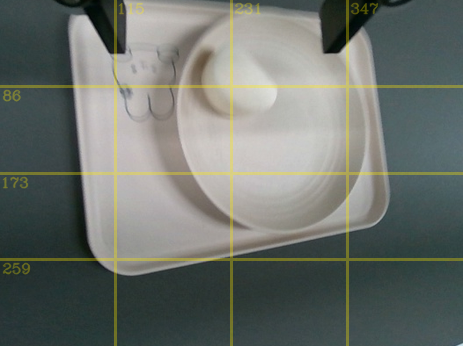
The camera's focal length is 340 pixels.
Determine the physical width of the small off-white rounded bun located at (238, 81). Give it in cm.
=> 5.3
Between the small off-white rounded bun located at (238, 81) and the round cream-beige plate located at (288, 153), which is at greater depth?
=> round cream-beige plate
